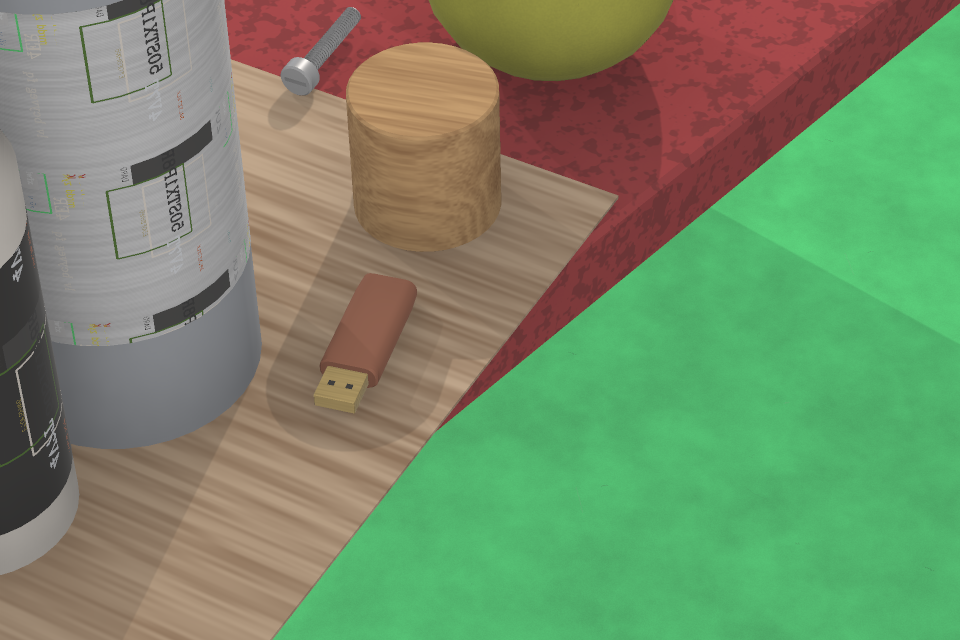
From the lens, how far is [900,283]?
1.898m

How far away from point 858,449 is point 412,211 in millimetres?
1062

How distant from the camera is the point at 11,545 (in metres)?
0.683

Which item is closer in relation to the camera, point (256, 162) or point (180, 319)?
point (180, 319)

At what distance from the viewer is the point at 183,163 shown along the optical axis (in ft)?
2.176

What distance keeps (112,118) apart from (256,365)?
12.1 cm

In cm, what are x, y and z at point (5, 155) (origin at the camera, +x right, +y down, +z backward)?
(-11.3, -3.9, -62.3)

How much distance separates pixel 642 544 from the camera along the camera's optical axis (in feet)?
5.657

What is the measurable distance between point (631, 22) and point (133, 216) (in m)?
0.199

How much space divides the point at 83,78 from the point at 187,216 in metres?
0.058

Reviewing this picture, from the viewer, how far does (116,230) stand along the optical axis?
665 mm

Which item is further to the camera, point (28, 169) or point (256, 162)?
point (256, 162)

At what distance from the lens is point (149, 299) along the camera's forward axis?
68.5 centimetres

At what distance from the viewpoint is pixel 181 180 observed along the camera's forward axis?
2.184 ft

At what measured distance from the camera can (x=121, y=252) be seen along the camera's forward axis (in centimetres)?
67.1

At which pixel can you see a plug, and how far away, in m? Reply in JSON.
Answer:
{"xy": [364, 341], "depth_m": 0.737}

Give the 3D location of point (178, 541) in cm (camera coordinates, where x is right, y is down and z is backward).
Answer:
(-8.0, 5.9, -69.6)
